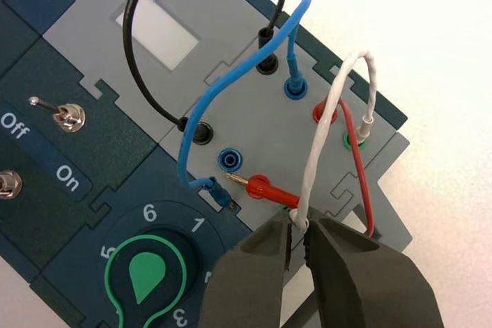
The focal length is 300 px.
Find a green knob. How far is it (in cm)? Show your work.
Position in the image: (148, 276)
Edge pixels: (107, 294), (185, 272)
Apparent span = sqrt((185 - 107)^2 + (294 - 272)^2) = 81 px
True span: about 4.0 cm
Distance from the camera = focal length * true span / apparent span = 300 * 4.0 / 81 = 14.8 cm
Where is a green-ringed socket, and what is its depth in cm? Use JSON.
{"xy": [348, 143], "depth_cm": 16.9}
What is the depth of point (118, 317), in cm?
16.5
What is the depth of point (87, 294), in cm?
16.7
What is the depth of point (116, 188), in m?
0.17
